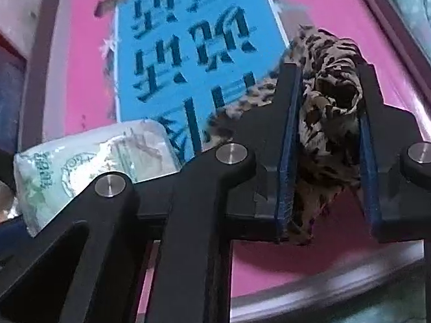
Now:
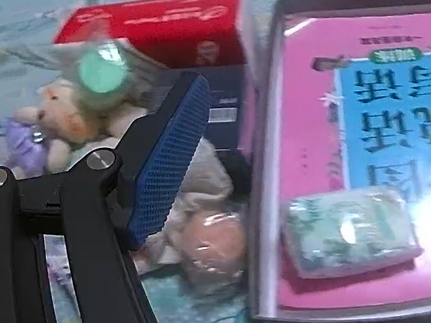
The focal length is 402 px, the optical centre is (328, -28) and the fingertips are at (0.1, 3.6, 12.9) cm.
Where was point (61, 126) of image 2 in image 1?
out of view
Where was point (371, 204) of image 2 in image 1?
[117, 153]
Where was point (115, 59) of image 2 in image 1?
out of view
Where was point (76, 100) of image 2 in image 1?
out of view
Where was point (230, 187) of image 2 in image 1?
out of view
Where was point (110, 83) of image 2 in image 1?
out of view
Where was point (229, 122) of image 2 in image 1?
out of view
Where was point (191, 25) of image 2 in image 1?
out of view
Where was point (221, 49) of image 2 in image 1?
out of view
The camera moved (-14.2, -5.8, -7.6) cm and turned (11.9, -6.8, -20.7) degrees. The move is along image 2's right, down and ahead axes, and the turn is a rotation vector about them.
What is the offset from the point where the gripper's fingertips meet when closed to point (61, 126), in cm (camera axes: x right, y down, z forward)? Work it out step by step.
In image 1: out of view, so can't triangulate
Estimated depth ≈ 24.3 cm
Right of the camera ≈ -20.7 cm
Down from the camera ≈ 11.9 cm
From the fingertips = (right, down, depth) - fingertips = (-20.7, 11.9, 24.3) - (0.1, 3.6, 12.9) = (-20.8, 8.3, 11.4) cm
Is that point where the fingertips would close? no
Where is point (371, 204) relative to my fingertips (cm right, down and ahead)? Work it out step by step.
In image 1: (117, 153)
Lens distortion: too large to triangulate
Estimated depth ≈ 21.7 cm
Right of the camera ≈ 2.6 cm
Down from the camera ≈ 14.3 cm
From the fingertips = (right, down, depth) - fingertips = (2.6, 14.3, 21.7) - (0.1, 3.6, 12.9) = (2.5, 10.7, 8.8) cm
Is that point where the fingertips would close? no
